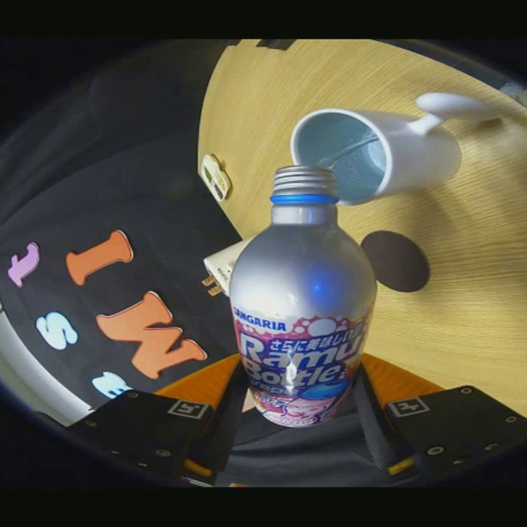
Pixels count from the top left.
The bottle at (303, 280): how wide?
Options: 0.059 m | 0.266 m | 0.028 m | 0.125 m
0.059 m
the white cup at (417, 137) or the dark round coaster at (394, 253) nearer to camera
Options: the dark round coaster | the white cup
the white cup
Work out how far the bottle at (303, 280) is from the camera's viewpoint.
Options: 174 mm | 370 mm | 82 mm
82 mm
